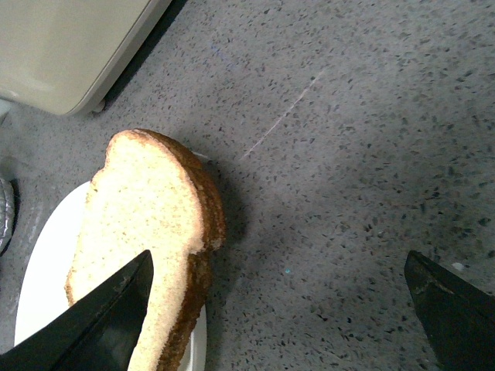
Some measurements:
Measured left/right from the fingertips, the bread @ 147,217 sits 2.2in to the left.
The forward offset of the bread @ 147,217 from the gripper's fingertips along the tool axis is 1.8in.
